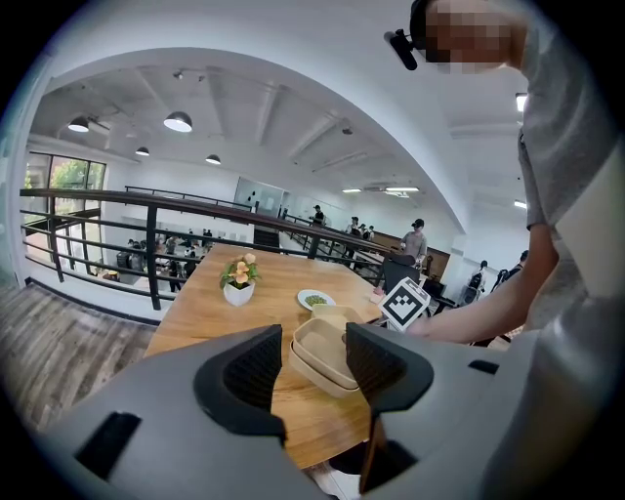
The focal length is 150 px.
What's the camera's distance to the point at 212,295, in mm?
403 mm from the camera.
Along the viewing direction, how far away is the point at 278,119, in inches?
Its depth is about 126.0 in.
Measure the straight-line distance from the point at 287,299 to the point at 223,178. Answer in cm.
About 629.1 cm apart.
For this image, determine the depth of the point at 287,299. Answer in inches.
About 20.8 in.
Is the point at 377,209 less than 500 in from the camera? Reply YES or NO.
YES.
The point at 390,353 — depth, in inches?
2.4 in.
